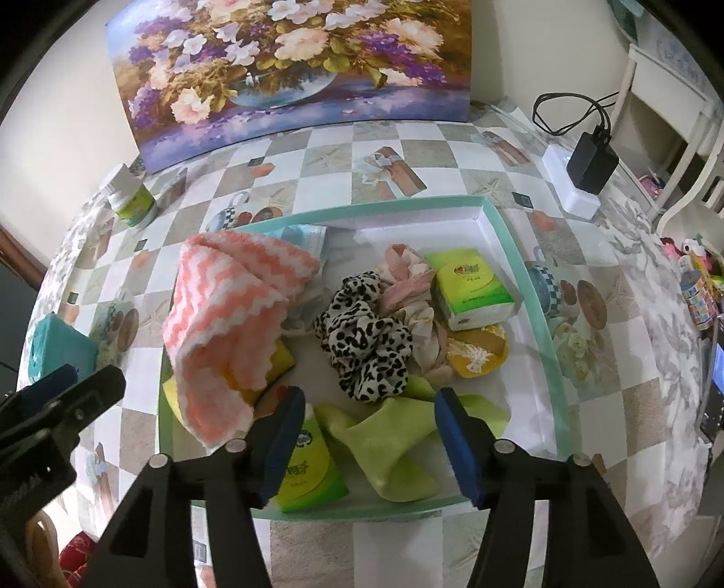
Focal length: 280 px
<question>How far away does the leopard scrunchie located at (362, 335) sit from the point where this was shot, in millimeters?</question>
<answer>Maybe 151 mm.</answer>
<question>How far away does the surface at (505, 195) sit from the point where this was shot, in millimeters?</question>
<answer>Maybe 259 mm.</answer>
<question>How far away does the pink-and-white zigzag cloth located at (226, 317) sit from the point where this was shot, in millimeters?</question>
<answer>Maybe 126 mm.</answer>
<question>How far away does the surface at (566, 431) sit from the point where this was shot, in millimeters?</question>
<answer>Maybe 143 mm.</answer>
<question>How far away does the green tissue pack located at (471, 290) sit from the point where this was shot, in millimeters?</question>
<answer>Maybe 175 mm.</answer>
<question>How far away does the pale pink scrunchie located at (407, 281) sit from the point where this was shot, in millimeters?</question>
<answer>Maybe 177 mm.</answer>
